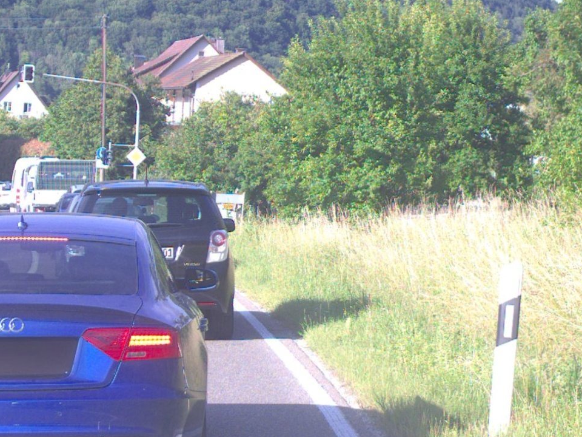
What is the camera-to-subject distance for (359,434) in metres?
12.9

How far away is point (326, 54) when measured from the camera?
178ft

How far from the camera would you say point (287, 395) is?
50.3 ft

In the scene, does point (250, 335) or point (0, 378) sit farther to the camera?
point (250, 335)

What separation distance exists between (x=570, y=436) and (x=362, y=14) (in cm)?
4348

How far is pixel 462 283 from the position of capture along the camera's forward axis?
24.3 meters

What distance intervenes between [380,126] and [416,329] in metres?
33.3

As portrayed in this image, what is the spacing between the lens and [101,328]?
9.00 metres

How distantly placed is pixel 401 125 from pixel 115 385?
1711 inches

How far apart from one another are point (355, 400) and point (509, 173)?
53.2 metres

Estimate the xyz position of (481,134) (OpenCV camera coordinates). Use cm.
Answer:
(595, -261, 6513)

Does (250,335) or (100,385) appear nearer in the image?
(100,385)

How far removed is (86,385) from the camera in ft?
29.5

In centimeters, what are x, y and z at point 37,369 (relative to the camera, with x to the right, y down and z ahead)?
(-110, 65, 901)

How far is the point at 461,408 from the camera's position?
12994mm

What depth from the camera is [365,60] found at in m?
53.0

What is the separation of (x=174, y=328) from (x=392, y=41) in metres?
43.8

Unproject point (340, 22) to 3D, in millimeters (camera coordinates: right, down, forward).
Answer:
(1298, -5089, 54491)

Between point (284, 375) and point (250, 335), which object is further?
point (250, 335)

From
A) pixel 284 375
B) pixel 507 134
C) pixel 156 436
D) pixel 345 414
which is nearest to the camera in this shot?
pixel 156 436

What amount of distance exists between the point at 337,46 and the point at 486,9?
14.1 m

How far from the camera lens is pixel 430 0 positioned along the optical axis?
5436cm

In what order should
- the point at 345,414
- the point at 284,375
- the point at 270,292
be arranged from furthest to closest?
the point at 270,292 > the point at 284,375 > the point at 345,414
